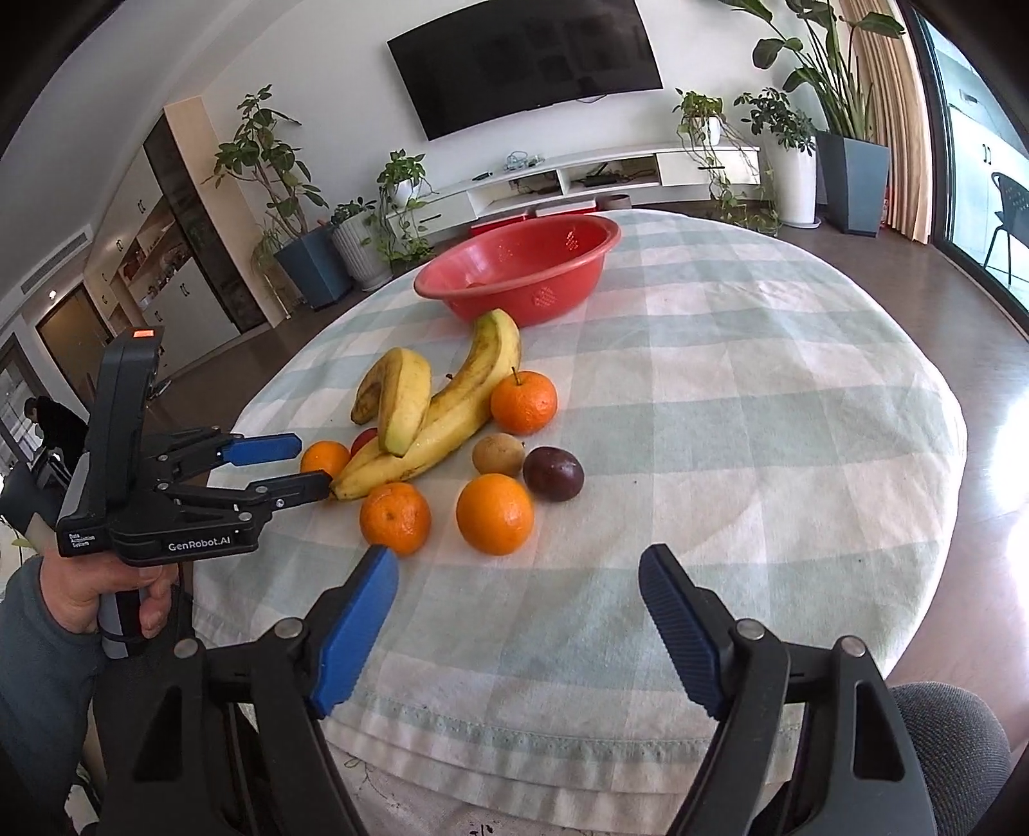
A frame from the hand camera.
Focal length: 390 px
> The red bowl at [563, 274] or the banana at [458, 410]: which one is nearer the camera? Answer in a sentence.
Measured from the camera, the closer of the red bowl at [563, 274] and the banana at [458, 410] is the banana.
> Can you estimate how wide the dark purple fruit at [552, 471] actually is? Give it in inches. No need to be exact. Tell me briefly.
In reality, the dark purple fruit at [552, 471] is 1in wide.
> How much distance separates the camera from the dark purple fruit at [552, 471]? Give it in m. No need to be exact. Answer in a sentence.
The range from the camera to the dark purple fruit at [552, 471] is 0.18m.
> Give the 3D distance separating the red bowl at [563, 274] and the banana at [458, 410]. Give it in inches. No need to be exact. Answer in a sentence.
Measured point to point, the red bowl at [563, 274] and the banana at [458, 410] are 5in apart.
